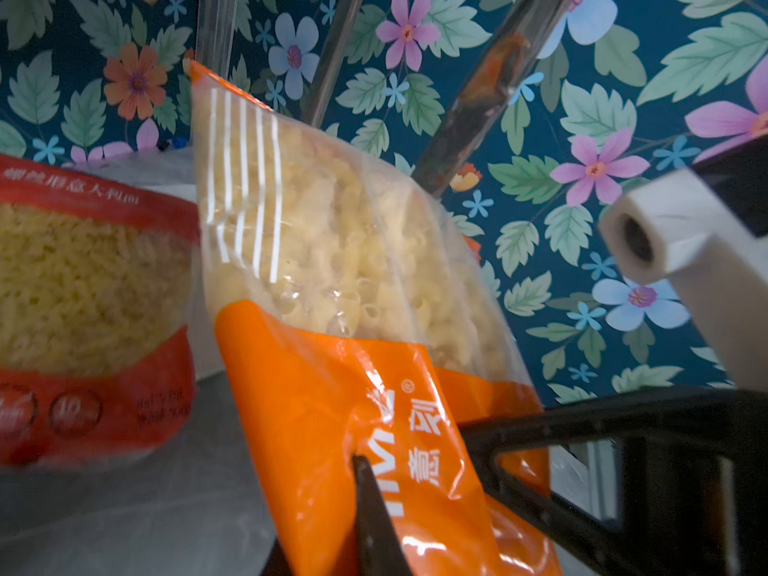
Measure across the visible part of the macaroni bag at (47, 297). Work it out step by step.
Real span: about 18.4 cm
Edges: (47, 166), (47, 465)
Apparent span = 465 - 166 = 299 px
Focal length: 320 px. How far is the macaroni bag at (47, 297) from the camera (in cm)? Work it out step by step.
Depth = focal length * real span / apparent span = 320 * 18.4 / 299 = 19.7 cm
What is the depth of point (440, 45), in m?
0.34
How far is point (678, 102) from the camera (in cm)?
28.0
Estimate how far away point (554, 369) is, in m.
0.45
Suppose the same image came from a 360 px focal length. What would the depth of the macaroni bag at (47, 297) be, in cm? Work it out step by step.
Depth = focal length * real span / apparent span = 360 * 18.4 / 299 = 22.2 cm
